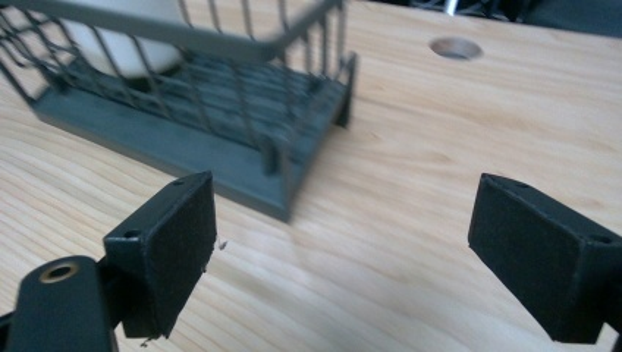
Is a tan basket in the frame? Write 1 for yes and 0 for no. 0
How far from the camera would you say the basket seen at (x=220, y=132) is? Roughly is fine. around 0.20 metres
